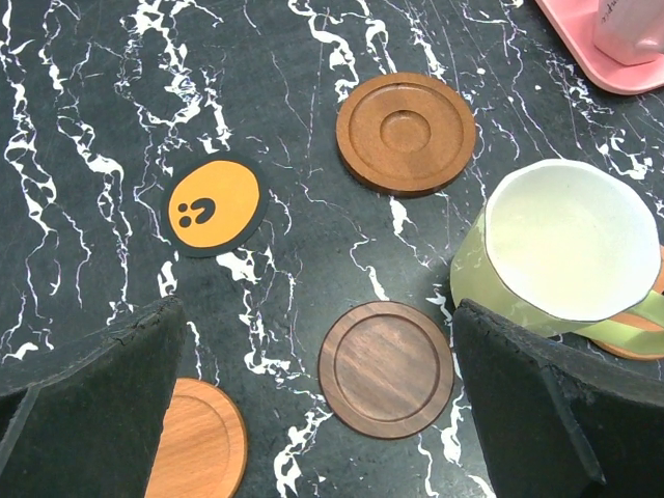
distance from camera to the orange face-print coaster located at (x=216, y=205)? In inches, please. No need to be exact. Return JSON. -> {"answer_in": 13}
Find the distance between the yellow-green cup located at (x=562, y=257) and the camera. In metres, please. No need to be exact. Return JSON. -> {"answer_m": 0.21}
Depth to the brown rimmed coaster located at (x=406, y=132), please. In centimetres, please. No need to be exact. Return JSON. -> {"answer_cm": 36}
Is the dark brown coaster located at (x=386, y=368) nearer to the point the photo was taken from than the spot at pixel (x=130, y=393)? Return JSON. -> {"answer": false}
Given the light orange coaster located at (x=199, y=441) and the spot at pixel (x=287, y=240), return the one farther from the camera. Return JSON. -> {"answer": "spot at pixel (x=287, y=240)"}
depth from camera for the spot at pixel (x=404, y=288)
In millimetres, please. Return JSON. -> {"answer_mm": 321}
